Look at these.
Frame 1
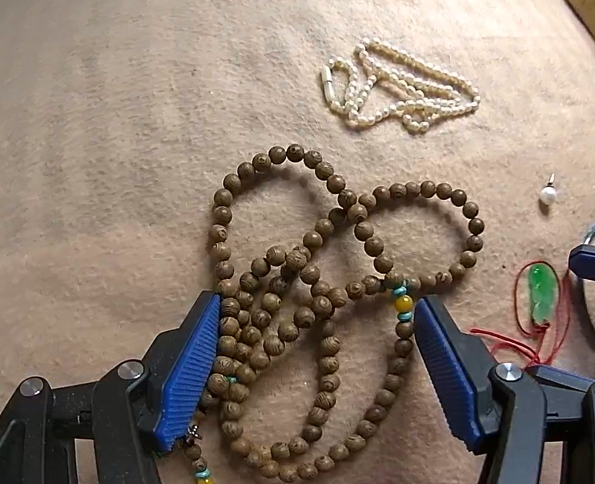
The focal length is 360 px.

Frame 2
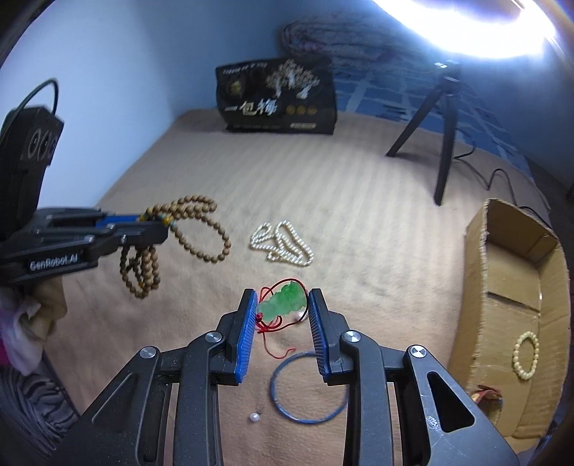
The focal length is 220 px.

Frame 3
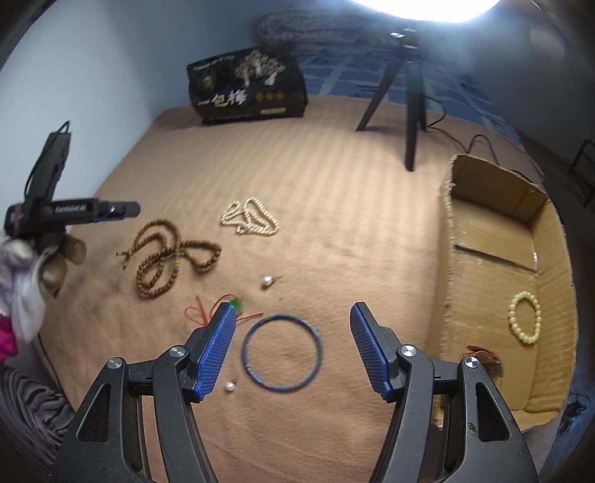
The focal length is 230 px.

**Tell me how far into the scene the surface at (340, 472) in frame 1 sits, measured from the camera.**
It's 111 mm away.

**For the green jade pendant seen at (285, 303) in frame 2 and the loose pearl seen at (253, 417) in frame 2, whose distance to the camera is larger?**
The loose pearl is farther.

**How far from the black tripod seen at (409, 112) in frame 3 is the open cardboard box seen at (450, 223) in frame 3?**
188 mm or so.

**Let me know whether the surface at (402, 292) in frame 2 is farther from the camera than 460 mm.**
No

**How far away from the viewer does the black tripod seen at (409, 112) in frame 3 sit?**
Maybe 239 mm.

